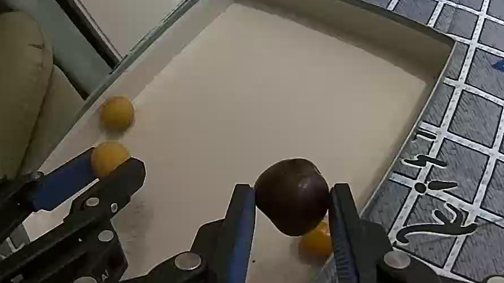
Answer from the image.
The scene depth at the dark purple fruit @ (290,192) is 5 inches.
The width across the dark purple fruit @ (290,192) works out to 1 inch.
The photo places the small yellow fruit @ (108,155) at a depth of 7 inches.
